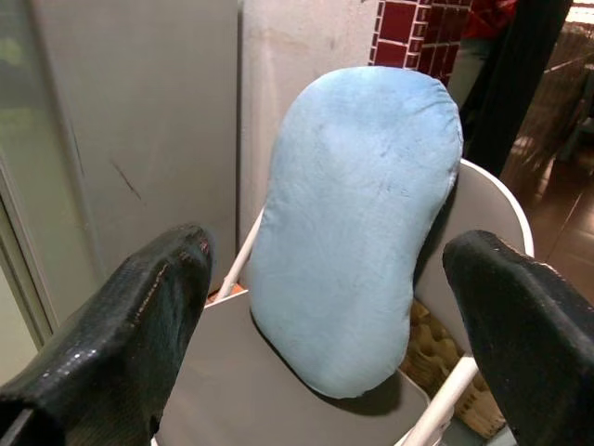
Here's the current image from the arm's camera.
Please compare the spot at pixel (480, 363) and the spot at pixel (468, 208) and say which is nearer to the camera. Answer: the spot at pixel (480, 363)
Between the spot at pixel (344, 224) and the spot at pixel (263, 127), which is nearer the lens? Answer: the spot at pixel (344, 224)
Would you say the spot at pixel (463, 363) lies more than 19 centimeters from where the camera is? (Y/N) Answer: Y
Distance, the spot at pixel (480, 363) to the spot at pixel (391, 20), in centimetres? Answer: around 58.7 centimeters
